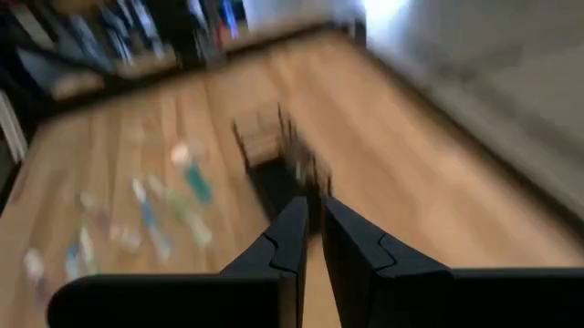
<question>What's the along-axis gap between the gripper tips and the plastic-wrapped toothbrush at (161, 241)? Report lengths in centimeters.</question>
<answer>24.4 centimeters</answer>
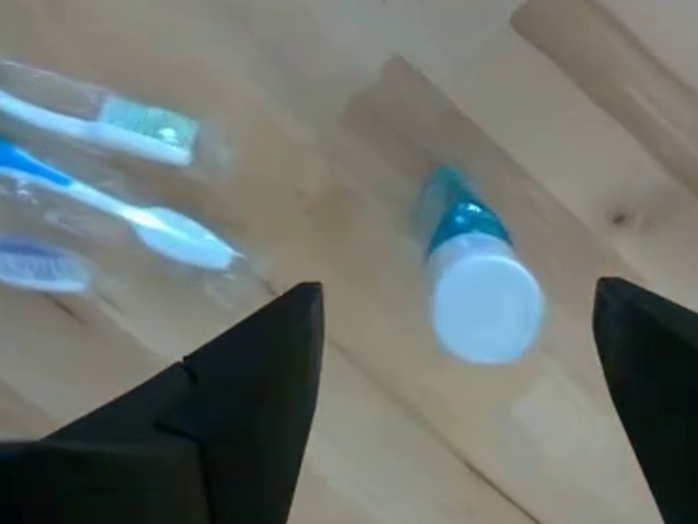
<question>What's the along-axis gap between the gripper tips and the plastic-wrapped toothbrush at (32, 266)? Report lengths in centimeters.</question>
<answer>8.4 centimeters</answer>
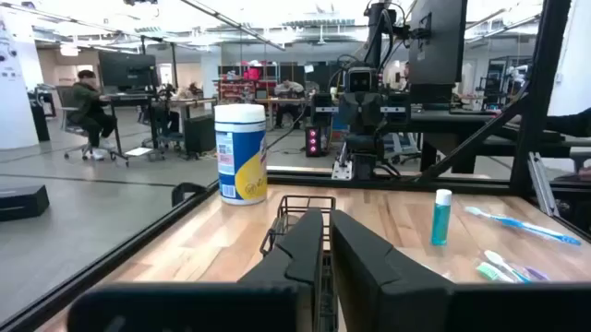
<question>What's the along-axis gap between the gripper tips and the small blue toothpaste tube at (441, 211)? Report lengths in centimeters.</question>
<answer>25.8 centimeters</answer>
